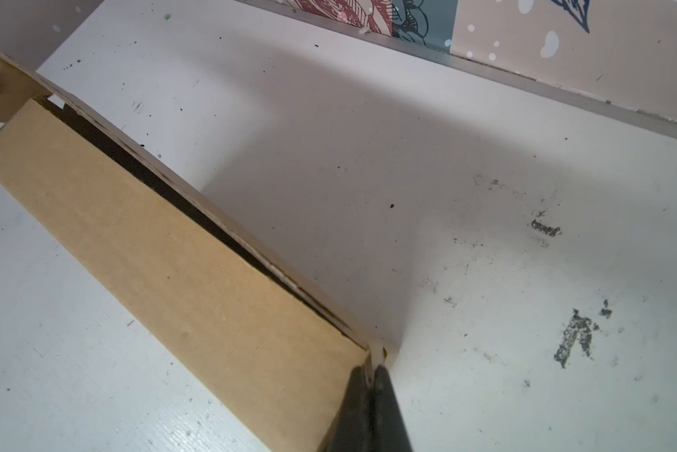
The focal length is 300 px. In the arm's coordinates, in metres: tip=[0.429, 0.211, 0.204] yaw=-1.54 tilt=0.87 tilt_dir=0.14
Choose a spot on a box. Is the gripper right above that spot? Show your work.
Box: pixel (153, 244)
Where the gripper would land: (393, 358)
Gap right in the image ≈ -0.116 m
Gap up in the image ≈ 0.056 m
Image right, in the arm's axes = (cos(yaw), sin(yaw)) = (cos(-1.54), sin(-1.54)) = (0.031, -1.000)
Image up, in the arm's axes = (-sin(yaw), cos(yaw)) = (1.000, 0.031)
Move = gap right × image right + gap up × image up = -0.116 × (0.031, -1.000) + 0.056 × (1.000, 0.031) = (0.052, 0.118) m
Target = tip + move = (0.429, 0.211) + (0.052, 0.118) = (0.481, 0.329) m
Length of the move = √(0.052² + 0.118²) = 0.129 m
Lined up (within 0.02 m)? 0.129 ≥ 0.02, so no
